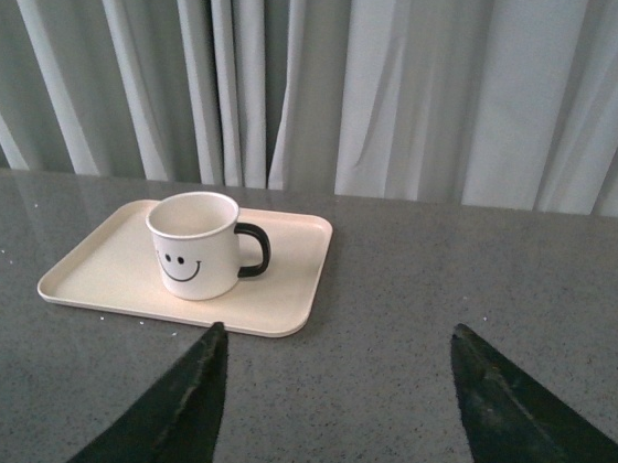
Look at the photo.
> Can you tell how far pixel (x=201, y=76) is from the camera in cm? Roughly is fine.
61
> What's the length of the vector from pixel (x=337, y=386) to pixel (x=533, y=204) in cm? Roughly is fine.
43
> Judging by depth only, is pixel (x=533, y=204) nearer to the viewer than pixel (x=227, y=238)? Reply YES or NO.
NO
